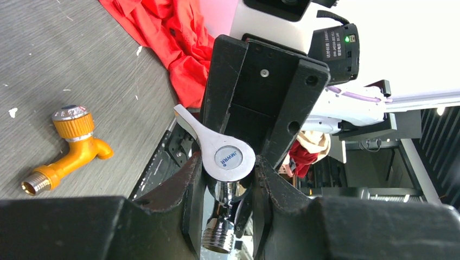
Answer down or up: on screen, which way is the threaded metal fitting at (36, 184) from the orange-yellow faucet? down
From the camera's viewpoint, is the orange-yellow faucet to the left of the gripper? yes
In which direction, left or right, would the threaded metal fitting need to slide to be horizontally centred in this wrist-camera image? right
